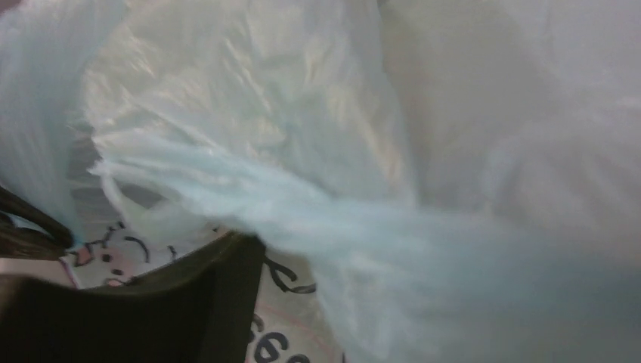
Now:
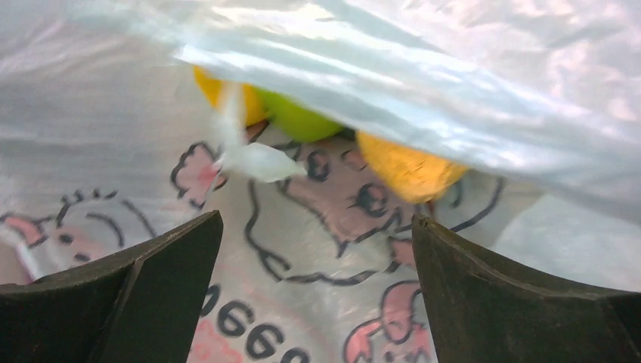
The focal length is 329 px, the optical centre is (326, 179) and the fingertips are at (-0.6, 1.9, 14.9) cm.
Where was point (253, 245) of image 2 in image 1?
[267, 261]
